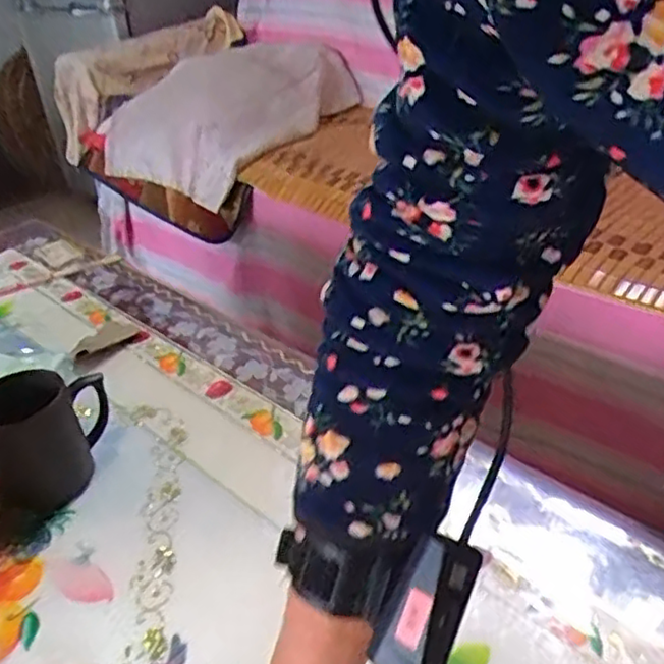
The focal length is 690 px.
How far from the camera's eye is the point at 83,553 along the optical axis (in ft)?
1.882

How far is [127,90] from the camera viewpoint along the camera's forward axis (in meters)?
1.709

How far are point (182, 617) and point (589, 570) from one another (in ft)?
1.003

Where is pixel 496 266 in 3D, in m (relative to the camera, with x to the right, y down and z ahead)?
(0.069, -0.028, 0.291)

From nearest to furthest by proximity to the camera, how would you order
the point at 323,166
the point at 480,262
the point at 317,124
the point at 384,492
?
the point at 480,262
the point at 384,492
the point at 323,166
the point at 317,124

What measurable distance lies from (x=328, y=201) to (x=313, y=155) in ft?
0.585

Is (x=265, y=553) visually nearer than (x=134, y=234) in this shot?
Yes

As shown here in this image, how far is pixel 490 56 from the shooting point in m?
0.242

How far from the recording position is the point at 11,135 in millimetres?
2427

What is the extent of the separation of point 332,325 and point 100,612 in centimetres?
34.4

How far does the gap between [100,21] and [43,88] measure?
0.655 metres

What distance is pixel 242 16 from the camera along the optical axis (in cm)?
192.3

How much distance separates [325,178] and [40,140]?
1580 mm

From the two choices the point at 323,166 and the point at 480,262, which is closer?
the point at 480,262

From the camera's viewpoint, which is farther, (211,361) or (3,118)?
(3,118)

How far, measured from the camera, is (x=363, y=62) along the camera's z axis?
5.878 feet

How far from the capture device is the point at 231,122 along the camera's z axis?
1571 mm

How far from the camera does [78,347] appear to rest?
2.673ft

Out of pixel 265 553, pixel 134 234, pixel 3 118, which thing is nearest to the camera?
pixel 265 553

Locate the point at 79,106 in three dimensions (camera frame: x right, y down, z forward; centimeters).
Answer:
(-62.6, -56.0, 172.2)

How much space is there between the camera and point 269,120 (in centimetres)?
159.6

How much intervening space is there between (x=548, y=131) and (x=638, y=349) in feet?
2.048

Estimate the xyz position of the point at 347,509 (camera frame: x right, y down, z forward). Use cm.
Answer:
(0.8, 8.6, 33.6)
